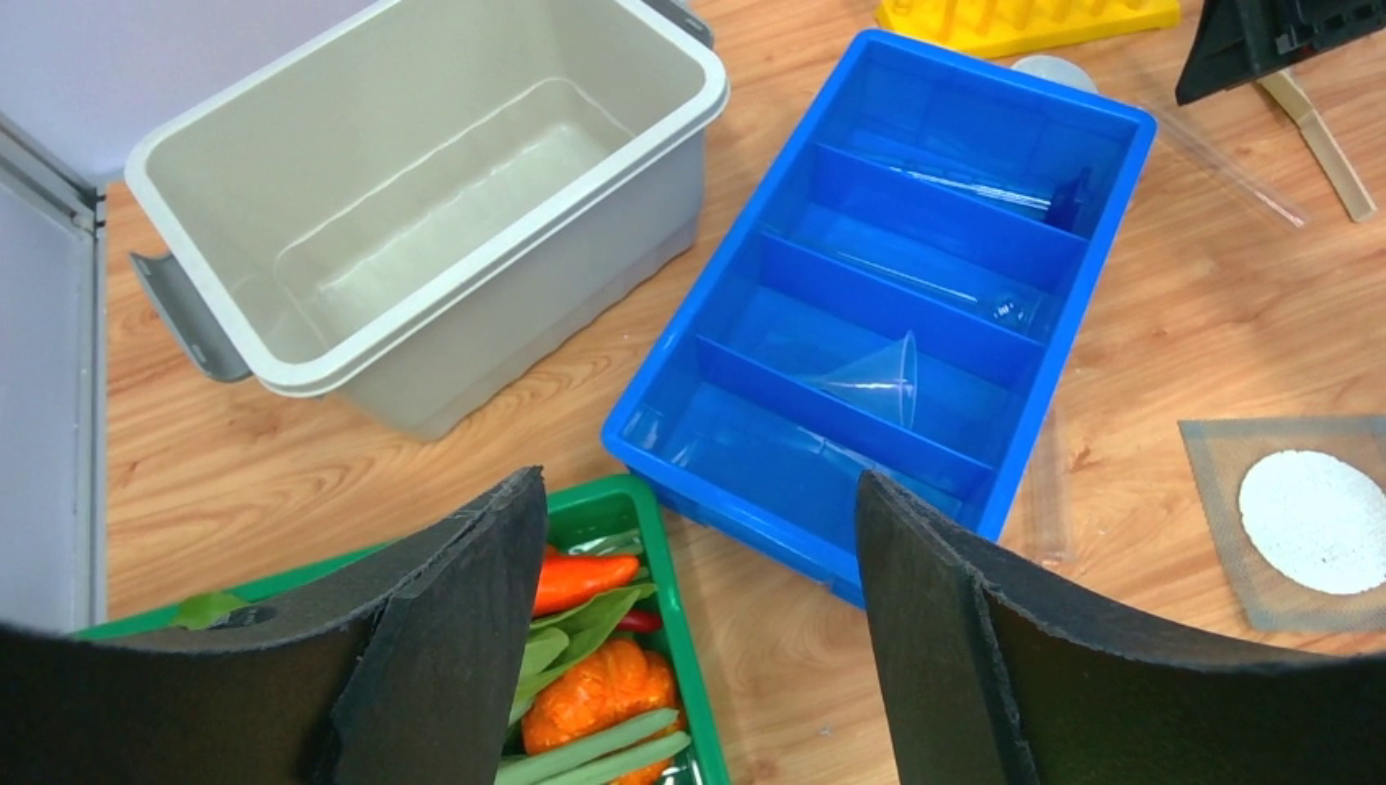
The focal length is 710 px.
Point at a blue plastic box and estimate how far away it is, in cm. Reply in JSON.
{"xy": [925, 224], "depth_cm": 47.9}
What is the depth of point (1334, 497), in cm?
40.9
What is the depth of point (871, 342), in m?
0.466
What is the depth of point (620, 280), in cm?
47.0
